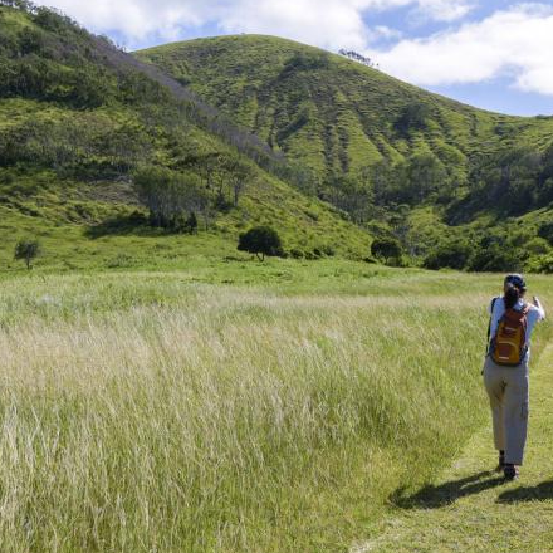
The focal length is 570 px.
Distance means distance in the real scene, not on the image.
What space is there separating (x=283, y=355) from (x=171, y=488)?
3744 mm

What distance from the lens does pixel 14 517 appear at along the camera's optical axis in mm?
3979

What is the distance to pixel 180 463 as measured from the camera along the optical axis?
17.8 ft

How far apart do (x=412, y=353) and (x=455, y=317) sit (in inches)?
248

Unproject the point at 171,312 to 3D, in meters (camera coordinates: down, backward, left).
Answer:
(0.84, -13.29, 2.47)

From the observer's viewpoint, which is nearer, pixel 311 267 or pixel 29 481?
pixel 29 481

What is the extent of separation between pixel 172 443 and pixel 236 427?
878 mm

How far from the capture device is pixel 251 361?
836 cm

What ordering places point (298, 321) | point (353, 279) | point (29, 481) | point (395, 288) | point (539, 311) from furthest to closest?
1. point (353, 279)
2. point (395, 288)
3. point (298, 321)
4. point (539, 311)
5. point (29, 481)

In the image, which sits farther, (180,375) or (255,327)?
(255,327)

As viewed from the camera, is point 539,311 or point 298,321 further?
point 298,321

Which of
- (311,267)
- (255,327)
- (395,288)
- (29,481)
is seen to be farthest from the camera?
(311,267)

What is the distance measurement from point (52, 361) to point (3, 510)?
3.68 metres

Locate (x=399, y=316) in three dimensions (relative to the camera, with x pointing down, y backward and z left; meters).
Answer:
(1.04, -15.23, -3.25)

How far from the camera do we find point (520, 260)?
240 ft

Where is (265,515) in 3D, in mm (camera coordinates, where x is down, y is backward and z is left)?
(2130, -5160, 99)

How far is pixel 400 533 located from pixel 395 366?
3946 millimetres

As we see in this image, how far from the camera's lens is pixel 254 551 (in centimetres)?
465

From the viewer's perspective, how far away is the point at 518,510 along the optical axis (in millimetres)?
5777

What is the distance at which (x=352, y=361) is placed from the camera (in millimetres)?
8830

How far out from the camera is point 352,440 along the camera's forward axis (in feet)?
22.5

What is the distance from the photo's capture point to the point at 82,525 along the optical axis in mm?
4246

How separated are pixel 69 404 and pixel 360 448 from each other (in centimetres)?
333
